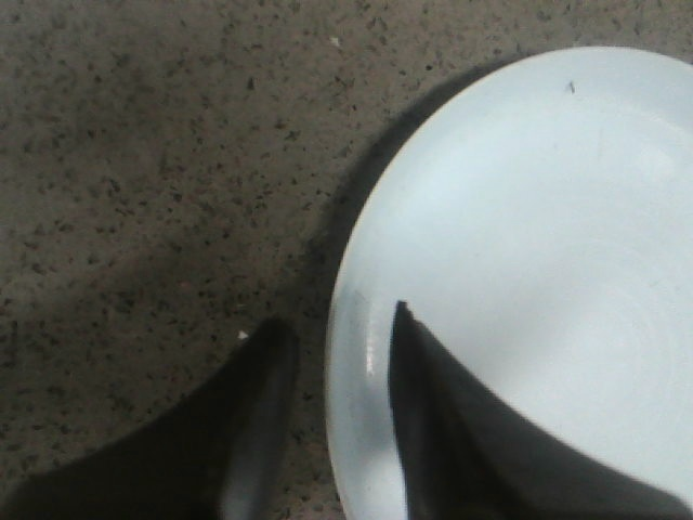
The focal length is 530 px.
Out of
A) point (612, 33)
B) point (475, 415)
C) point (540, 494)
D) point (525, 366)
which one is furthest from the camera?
point (612, 33)

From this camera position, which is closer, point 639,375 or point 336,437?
point 336,437

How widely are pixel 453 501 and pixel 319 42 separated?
126 millimetres

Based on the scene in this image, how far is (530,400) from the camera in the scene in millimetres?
160

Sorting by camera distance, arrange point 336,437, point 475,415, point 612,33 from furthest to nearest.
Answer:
point 612,33 → point 336,437 → point 475,415

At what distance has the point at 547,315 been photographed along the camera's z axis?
16.4cm

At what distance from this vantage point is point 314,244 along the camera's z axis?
150mm

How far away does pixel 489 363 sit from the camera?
0.515 feet

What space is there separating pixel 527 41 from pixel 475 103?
0.042 metres

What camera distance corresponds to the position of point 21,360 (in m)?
0.129

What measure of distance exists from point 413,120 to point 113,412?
0.375 ft

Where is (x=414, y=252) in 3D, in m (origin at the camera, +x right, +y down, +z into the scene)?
(0.019, 0.005, 0.149)

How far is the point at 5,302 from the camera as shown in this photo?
0.129 metres

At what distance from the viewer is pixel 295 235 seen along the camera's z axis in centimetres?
14.9

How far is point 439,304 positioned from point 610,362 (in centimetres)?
6.1

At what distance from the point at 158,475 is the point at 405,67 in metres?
0.133

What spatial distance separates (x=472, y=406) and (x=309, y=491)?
78 mm

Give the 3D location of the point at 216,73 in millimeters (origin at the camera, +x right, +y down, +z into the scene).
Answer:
(-36, -45, 148)

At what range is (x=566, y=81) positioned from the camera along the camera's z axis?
16.0 centimetres

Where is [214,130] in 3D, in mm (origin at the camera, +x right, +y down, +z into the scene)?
(-36, -29, 146)

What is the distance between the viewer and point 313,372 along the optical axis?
0.146m

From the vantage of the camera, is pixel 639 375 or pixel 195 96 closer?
pixel 195 96

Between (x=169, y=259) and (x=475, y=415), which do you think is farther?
(x=169, y=259)
